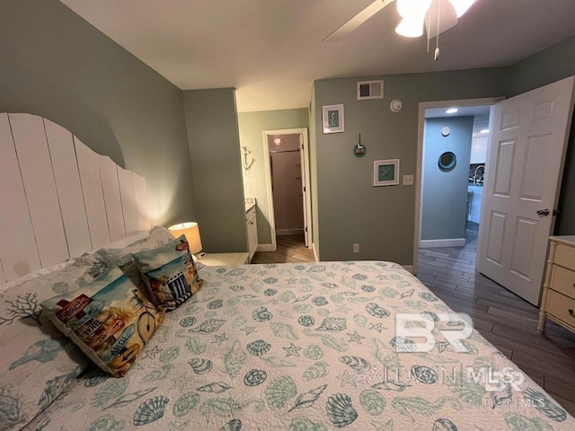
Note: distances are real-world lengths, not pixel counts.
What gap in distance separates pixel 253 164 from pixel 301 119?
3.52 ft

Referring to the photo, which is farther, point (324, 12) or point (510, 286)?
point (510, 286)

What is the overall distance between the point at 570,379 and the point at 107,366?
101 inches

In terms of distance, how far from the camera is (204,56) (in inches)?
78.7

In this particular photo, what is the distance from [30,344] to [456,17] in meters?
2.27

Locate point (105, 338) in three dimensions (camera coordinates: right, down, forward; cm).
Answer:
(-67, 46, 88)

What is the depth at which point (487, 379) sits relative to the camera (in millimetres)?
776

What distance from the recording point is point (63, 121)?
1293mm

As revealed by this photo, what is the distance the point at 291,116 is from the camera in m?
3.84

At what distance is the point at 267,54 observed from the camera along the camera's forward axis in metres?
2.02

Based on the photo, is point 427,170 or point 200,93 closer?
point 200,93

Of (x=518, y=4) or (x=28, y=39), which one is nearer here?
(x=28, y=39)

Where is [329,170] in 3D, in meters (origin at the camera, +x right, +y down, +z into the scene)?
(0.50, -0.54, 2.81)

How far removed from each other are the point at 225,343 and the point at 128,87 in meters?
1.99

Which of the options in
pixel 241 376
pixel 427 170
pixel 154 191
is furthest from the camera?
pixel 427 170

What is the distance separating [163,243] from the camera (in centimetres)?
161

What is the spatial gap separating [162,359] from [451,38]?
2876 mm

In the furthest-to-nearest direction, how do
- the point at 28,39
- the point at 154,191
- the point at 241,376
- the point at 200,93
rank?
the point at 200,93
the point at 154,191
the point at 28,39
the point at 241,376

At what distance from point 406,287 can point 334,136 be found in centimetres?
191

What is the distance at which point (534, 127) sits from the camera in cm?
216

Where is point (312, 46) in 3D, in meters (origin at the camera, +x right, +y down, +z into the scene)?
(0.20, -1.37, 1.91)

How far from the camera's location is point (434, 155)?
3.81m

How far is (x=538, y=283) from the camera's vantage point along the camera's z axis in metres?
2.17
